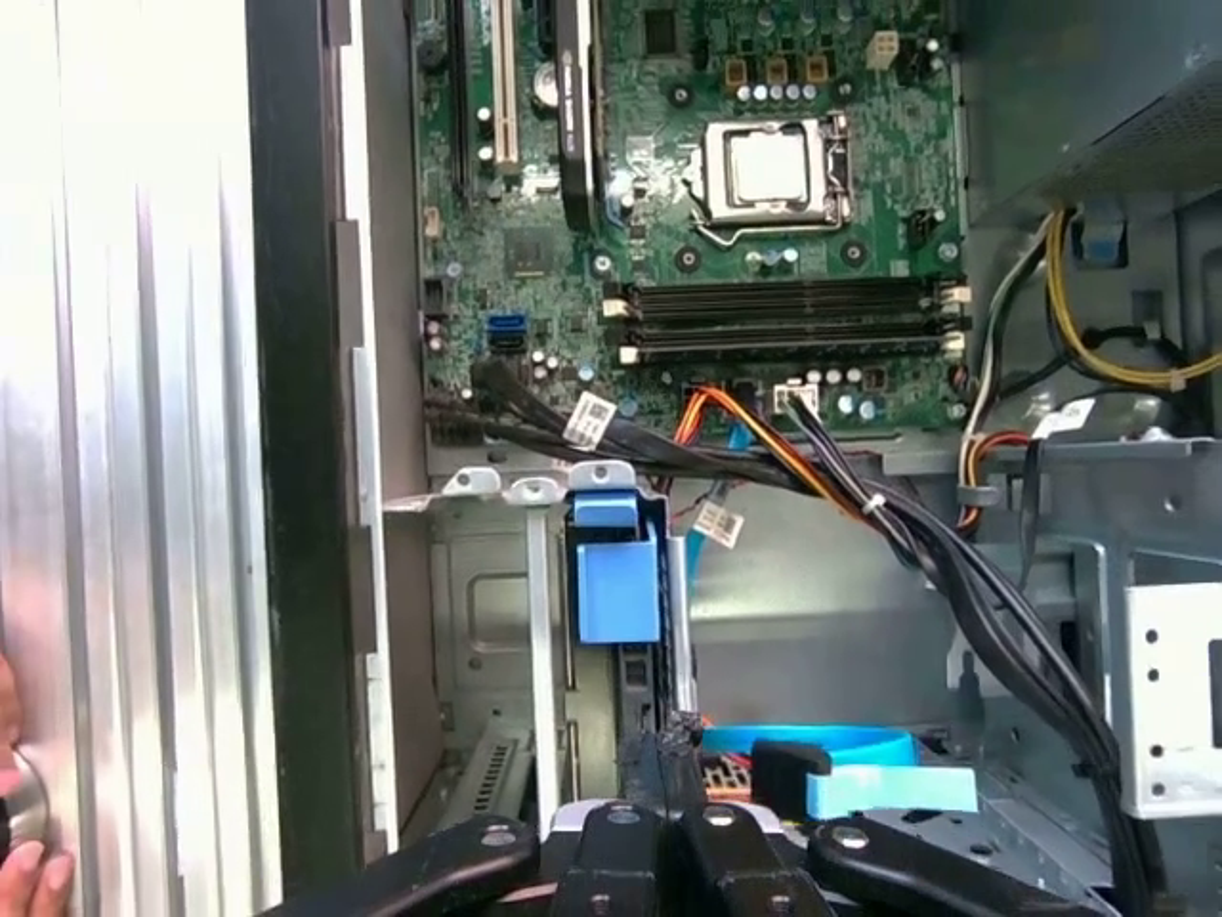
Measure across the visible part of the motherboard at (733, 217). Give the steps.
True span ≈ 24.5 cm
Edge pixels: (421, 217), (959, 217)
Span in the image = 959 - 421 = 538 px
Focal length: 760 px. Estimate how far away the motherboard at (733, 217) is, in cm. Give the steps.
Distance = focal length · true span / span in the image = 760 · 24.5 / 538 = 34.6 cm
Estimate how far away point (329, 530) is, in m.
0.18
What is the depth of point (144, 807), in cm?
35.6
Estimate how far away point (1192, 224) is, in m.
0.35
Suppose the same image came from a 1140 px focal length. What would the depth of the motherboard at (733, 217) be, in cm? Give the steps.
Distance = focal length · true span / span in the image = 1140 · 24.5 / 538 = 51.9 cm
